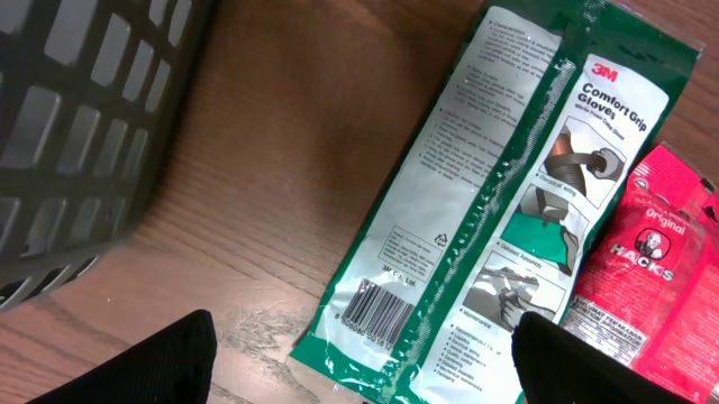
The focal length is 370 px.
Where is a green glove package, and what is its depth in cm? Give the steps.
Position in the image: (567, 79)
Endpoints: (404, 154), (586, 250)
Size in the image = √((586 − 404)² + (250 − 154)²) = 206 px
Physical size ≈ 12.7 cm
Depth = focal length × physical size / size in the image = 370 × 12.7 / 206 = 22.8 cm
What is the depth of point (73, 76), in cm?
12.7
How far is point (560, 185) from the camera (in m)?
0.22
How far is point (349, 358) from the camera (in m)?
0.22
